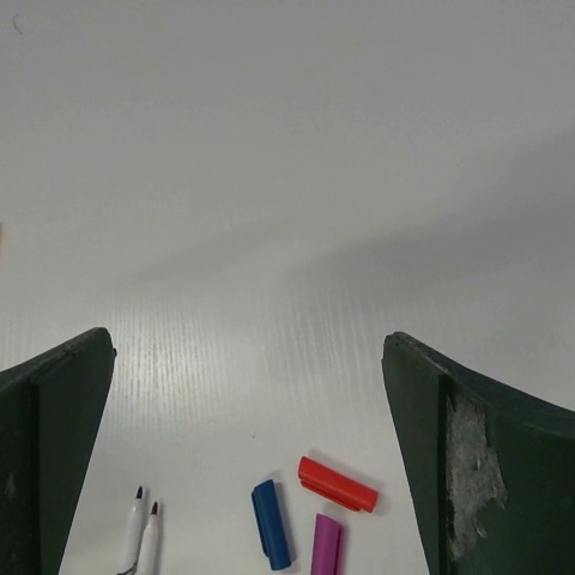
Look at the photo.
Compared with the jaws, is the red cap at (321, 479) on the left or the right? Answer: right
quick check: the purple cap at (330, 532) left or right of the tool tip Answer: right
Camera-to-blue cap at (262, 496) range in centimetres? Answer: 24.6
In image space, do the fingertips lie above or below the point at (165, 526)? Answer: above
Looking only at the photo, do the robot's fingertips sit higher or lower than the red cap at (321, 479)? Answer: higher
